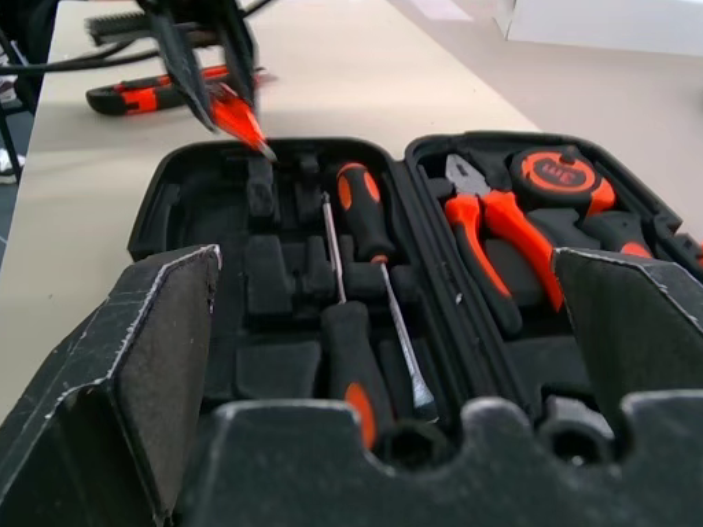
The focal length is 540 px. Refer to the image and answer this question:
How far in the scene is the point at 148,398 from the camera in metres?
0.065

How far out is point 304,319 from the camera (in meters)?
0.249

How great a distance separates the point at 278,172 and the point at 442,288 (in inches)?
5.51

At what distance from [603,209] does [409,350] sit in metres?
0.172

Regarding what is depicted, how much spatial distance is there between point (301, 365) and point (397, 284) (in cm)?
6.7

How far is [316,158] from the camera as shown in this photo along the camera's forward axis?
33.6cm

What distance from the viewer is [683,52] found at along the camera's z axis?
24.48 inches

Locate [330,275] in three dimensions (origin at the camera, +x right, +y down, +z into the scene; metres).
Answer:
(-0.010, 0.005, 0.258)

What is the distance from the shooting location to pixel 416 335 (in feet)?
0.811

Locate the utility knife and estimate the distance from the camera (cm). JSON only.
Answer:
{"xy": [146, 92], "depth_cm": 41.5}

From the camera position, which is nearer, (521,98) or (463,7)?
(521,98)

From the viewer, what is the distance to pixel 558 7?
0.589 metres

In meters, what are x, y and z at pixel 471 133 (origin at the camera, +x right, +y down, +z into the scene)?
(0.081, -0.088, 0.362)

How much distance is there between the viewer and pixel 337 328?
23.3cm

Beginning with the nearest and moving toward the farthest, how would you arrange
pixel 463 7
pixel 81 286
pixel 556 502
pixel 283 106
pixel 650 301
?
pixel 556 502, pixel 650 301, pixel 81 286, pixel 283 106, pixel 463 7

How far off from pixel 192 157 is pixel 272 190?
5.4 cm

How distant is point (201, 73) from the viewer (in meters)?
0.298
